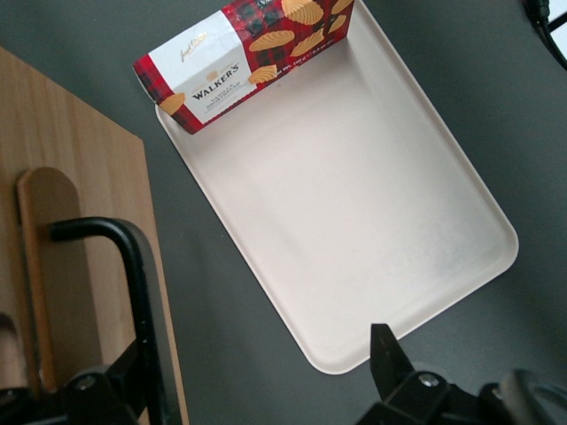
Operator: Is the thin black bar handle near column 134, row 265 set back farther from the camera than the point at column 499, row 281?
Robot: no
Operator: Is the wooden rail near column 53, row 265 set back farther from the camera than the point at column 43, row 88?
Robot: no
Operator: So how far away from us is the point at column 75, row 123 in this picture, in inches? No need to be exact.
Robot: Looks like 7 in.
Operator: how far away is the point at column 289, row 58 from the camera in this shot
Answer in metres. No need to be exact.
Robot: I'd say 0.37 m.
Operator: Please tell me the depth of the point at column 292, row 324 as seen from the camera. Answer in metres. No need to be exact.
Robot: Estimated at 0.38 m.
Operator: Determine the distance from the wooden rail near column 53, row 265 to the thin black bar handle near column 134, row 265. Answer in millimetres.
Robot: roughly 34 mm
